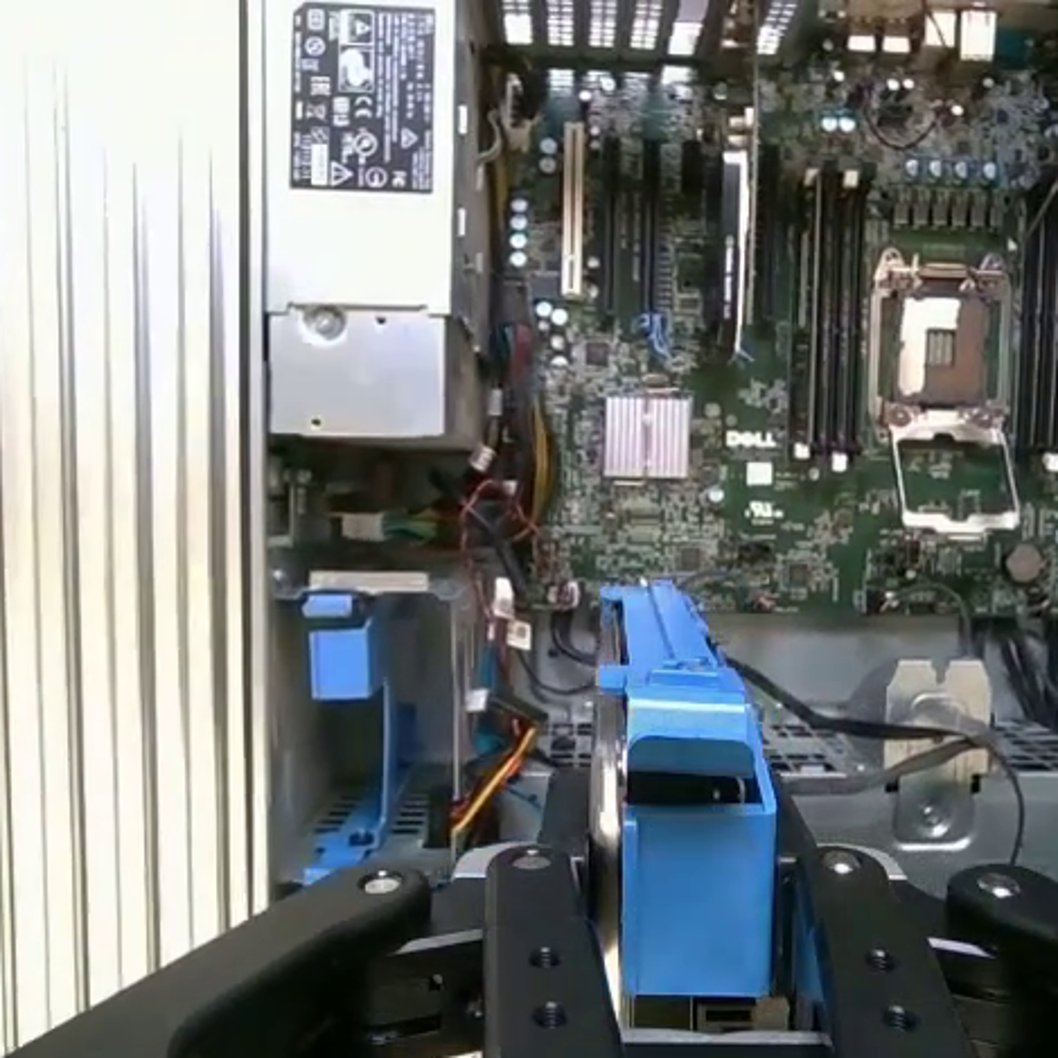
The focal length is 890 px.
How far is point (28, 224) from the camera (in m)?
0.470
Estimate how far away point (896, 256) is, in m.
0.467
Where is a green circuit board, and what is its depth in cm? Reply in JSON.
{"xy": [804, 535], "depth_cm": 48.1}
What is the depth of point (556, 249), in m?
0.458
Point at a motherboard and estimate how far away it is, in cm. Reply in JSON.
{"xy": [813, 283], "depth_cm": 46.4}
